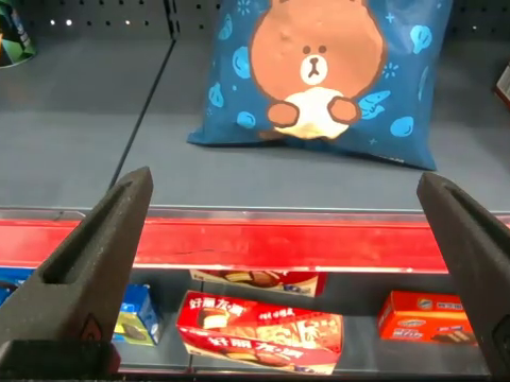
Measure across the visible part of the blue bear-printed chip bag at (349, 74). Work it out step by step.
Real span ≈ 16.0 cm
Edges: (213, 60), (433, 83)
Span in the image = √((433 - 213)² + (83 - 60)²) = 221 px
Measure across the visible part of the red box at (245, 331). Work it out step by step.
Real span ≈ 25.2 cm
Edges: (178, 321), (341, 347)
Span in the image = √((341 - 178)² + (347 - 321)²) = 165 px
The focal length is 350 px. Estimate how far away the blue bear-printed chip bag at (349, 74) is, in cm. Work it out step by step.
Depth = focal length × real span / span in the image = 350 × 16.0 / 221 = 25.3 cm
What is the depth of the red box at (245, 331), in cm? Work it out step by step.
Depth = focal length × real span / span in the image = 350 × 25.2 / 165 = 53.5 cm
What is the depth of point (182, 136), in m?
0.33
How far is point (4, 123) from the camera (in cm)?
34.2
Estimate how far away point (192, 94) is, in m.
0.37
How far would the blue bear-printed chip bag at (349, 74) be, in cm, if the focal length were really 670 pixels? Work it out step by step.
Depth = focal length × real span / span in the image = 670 × 16.0 / 221 = 48.5 cm
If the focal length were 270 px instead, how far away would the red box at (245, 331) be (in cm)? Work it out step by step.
Depth = focal length × real span / span in the image = 270 × 25.2 / 165 = 41.2 cm
